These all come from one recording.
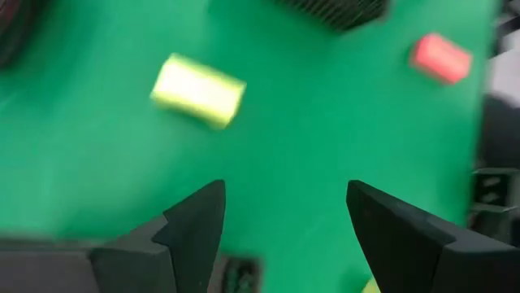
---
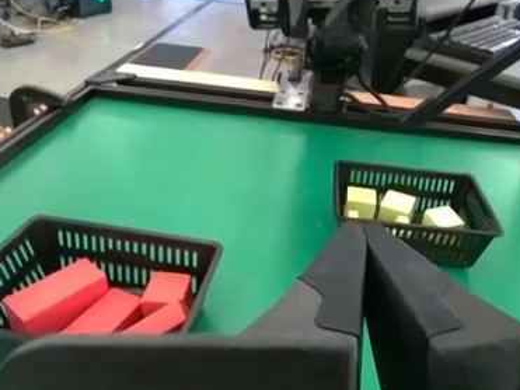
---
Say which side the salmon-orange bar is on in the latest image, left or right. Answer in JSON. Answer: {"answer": "left"}
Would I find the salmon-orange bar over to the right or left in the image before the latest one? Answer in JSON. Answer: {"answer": "right"}
